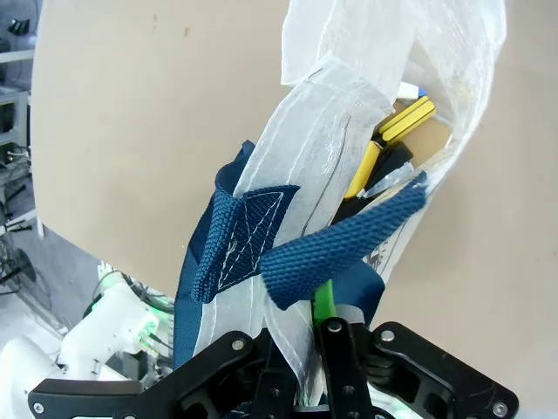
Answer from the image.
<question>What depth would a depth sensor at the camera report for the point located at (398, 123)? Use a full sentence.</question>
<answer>The distance between the camera and the point located at (398, 123) comes out to 30 cm.</answer>
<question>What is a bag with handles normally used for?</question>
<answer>Carrying things</answer>
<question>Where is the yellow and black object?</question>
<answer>In the white bag</answer>
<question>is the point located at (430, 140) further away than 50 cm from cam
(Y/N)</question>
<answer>N</answer>
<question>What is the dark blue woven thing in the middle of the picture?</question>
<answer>It is a fabric strap attached to the white bag.</answer>
